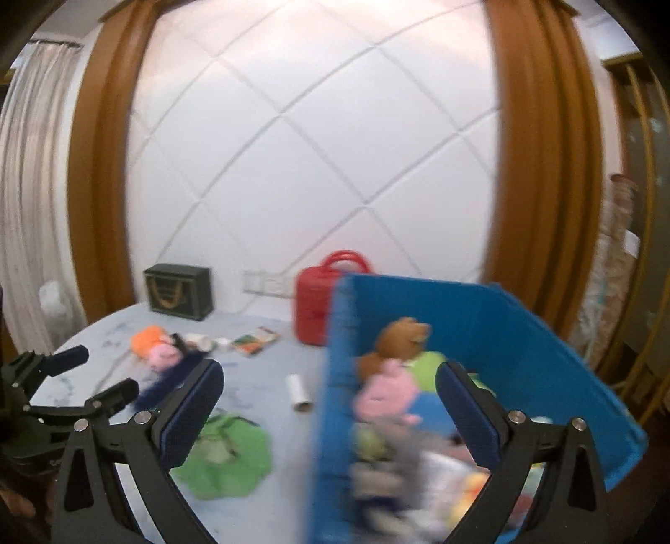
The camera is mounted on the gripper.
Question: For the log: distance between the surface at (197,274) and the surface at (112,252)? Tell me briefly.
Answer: I'd say 19.5 in.

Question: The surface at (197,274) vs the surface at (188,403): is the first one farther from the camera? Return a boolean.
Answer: true

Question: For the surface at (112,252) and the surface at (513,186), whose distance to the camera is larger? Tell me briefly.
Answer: It's the surface at (112,252).

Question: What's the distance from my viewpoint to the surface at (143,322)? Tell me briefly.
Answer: The camera is 31.5 in from the surface at (143,322).

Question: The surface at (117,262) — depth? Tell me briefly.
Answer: About 33.3 in from the camera.

